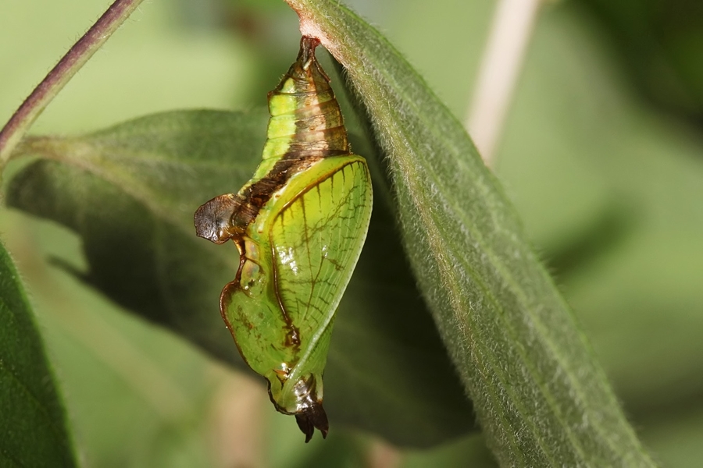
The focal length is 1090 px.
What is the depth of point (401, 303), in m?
0.064
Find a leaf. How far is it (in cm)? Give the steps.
Position in the image: (191, 271)
Endpoints: (32, 140), (469, 411)
Apparent span = sqrt((469 - 32)^2 + (411 - 140)^2) = 514 px
Real span ≈ 3.1 cm
Depth = focal length * real span / apparent span = 1090 * 3.1 / 514 = 6.6 cm
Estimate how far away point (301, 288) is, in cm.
5.6
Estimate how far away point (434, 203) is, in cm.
5.0
